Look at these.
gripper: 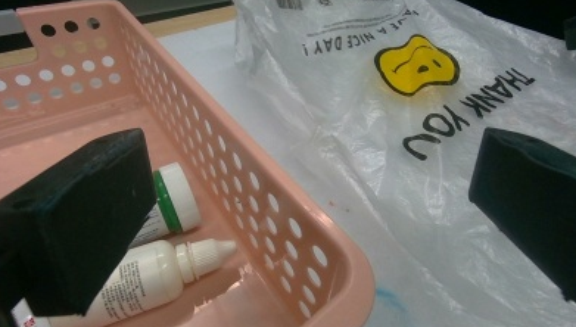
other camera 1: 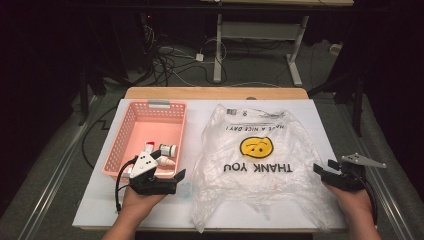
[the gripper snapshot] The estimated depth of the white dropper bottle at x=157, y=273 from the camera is 15.2 cm.
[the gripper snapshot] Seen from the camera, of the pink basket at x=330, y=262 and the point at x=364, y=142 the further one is the point at x=364, y=142.
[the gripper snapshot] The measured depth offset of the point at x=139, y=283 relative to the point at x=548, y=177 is 9.0 cm.
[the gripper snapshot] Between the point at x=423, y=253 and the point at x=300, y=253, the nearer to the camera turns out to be the point at x=300, y=253.
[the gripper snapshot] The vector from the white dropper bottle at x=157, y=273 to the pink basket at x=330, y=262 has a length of 8.7 cm.
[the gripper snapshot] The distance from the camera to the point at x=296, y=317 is 16.0 cm.
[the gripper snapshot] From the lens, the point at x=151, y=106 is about 26.5 cm away.
